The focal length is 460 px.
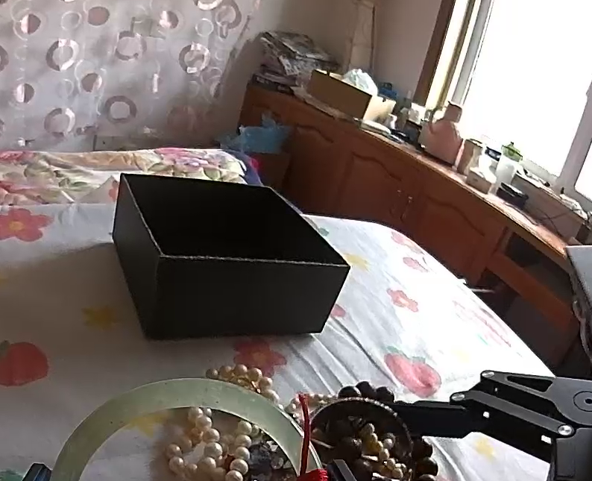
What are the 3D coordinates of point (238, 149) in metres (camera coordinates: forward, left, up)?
(1.943, 0.232, 0.394)

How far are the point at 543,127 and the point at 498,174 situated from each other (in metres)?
0.368

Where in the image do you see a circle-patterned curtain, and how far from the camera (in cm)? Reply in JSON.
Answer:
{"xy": [12, 9], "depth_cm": 147.4}

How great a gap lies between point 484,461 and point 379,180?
1534 millimetres

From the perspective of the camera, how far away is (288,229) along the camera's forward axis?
1.169 feet

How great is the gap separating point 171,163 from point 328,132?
0.802 m

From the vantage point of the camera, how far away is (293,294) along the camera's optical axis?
28.5 centimetres

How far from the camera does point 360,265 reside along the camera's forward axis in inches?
18.10

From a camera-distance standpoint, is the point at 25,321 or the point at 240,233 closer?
the point at 25,321

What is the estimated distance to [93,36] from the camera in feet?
5.769

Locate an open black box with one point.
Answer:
(228,255)

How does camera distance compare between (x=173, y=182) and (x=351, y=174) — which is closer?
(x=173, y=182)

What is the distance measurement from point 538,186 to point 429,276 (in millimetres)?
1388

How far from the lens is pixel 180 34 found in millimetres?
1971

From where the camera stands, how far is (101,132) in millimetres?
1996

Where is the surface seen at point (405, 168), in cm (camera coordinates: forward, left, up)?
(165.0, -40.4, 27.2)

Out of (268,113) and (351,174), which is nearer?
(351,174)

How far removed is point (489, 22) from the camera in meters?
1.869

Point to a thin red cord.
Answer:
(310, 479)

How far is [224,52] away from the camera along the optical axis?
2.134m
